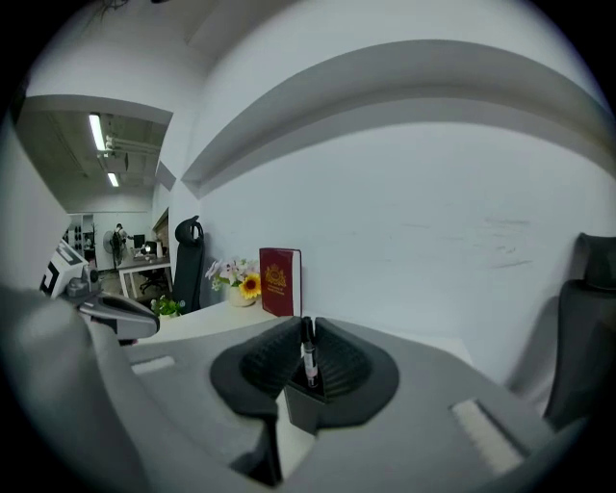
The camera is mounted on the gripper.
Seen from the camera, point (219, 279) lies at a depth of 485 millimeters.
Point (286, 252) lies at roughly 407 millimeters from the camera.
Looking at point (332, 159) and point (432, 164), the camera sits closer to point (432, 164).
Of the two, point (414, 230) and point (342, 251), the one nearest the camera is point (414, 230).
